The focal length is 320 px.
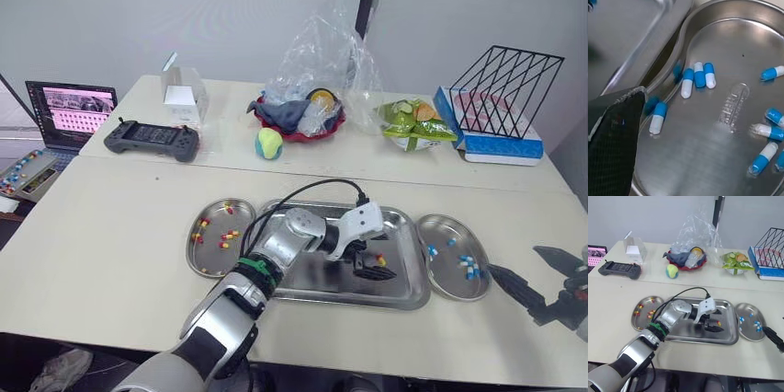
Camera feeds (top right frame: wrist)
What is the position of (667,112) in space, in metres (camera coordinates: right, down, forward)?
(-0.012, 0.010, 0.219)

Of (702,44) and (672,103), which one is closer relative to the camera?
(672,103)

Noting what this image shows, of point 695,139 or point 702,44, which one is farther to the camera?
point 702,44

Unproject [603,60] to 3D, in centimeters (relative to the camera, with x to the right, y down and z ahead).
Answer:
(-6.0, -2.8, 24.4)

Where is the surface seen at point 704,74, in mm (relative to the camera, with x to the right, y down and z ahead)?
(13, -17, 232)

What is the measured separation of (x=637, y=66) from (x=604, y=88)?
0.031 meters

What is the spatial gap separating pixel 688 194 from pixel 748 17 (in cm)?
14.2

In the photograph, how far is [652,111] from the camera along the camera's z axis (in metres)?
0.217

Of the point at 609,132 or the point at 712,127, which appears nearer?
the point at 609,132

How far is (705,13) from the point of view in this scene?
0.249 m

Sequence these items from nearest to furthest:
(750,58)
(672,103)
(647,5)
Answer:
(672,103), (750,58), (647,5)

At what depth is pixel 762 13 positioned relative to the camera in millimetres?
248

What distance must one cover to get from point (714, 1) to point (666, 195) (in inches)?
5.78

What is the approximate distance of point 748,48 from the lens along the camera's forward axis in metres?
0.249

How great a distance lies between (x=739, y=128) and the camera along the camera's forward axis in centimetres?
21.7

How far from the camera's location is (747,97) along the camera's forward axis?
0.752ft

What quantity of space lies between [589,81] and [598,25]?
5.3 cm

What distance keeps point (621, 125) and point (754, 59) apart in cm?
17.8

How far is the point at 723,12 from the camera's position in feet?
0.832

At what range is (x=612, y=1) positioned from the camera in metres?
0.274

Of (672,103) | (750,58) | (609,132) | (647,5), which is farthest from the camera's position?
(647,5)

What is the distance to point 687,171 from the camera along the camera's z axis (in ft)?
0.659

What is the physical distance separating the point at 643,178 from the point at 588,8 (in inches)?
4.78
